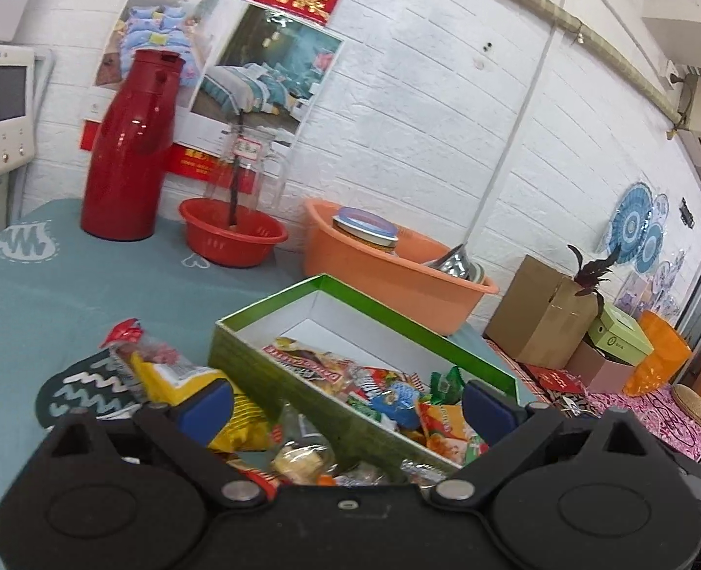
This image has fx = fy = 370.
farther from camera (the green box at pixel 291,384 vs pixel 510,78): Pixel 510,78.
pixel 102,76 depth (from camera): 43.6 cm.
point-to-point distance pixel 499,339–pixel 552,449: 90.3 cm.
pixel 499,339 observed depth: 90.8 cm.
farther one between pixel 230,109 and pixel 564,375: Pixel 564,375.
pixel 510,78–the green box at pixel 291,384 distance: 77.7 cm.
